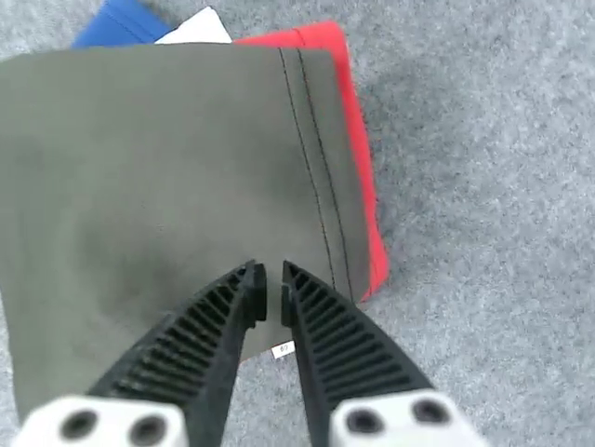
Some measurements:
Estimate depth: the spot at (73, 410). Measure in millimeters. about 74 millimeters
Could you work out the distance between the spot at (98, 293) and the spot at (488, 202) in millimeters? about 216 millimeters
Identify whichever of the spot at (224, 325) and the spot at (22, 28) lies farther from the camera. the spot at (22, 28)
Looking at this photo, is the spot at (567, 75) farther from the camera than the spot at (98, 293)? yep
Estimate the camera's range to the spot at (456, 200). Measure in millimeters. about 252 millimeters
